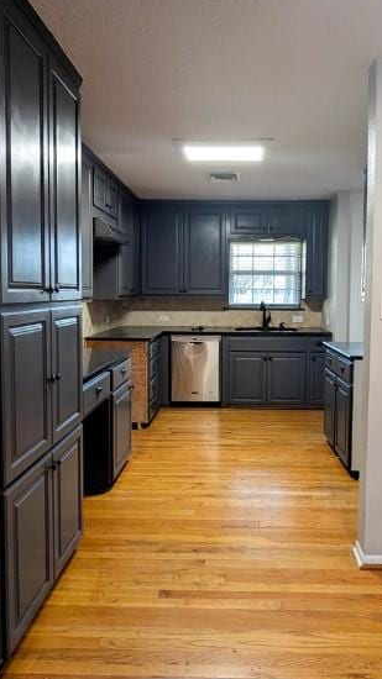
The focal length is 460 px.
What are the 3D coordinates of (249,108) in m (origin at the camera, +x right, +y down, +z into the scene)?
(0.35, -1.39, 2.68)

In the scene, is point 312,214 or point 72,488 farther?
point 312,214

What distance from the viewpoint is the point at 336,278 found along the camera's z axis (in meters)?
5.01

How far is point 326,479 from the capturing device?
3359 millimetres

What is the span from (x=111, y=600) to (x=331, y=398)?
248 cm

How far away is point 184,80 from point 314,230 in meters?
3.46

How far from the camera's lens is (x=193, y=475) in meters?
3.48

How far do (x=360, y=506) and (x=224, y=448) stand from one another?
5.91 ft

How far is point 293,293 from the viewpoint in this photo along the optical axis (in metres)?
5.77

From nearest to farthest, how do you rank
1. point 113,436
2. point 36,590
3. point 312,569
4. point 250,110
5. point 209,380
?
point 36,590, point 312,569, point 250,110, point 113,436, point 209,380

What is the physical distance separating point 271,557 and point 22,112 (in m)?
2.32

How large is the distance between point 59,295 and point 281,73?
1.54 metres

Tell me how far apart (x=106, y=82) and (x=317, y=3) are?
1.18 metres

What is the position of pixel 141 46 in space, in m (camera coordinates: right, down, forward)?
(-0.22, -1.31, 2.02)

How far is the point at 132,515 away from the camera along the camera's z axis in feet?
9.46

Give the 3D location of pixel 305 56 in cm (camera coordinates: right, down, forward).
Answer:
(53, -131, 204)

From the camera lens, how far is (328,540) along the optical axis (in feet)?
8.34

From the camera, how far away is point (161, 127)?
120 inches

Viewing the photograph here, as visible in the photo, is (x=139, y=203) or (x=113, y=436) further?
(x=139, y=203)

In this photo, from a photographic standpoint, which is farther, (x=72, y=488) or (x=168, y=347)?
(x=168, y=347)

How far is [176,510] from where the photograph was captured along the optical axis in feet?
9.63

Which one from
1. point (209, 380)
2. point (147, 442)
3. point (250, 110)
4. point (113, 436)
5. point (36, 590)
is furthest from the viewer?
point (209, 380)

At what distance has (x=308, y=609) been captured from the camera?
2003 mm
